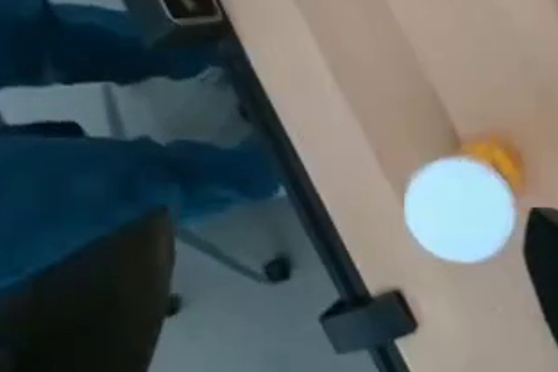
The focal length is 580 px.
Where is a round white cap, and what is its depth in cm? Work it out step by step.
Location: (458, 194)
Edges: (420, 169), (499, 249)
Size in the image = sqrt((499 - 420)^2 + (249 - 169)^2) = 112 px
Real size ≈ 4.5 cm
Depth = focal length * real size / size in the image = 580 * 4.5 / 112 = 23.3 cm
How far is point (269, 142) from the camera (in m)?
0.36
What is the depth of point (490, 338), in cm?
31.4
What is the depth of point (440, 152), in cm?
30.7
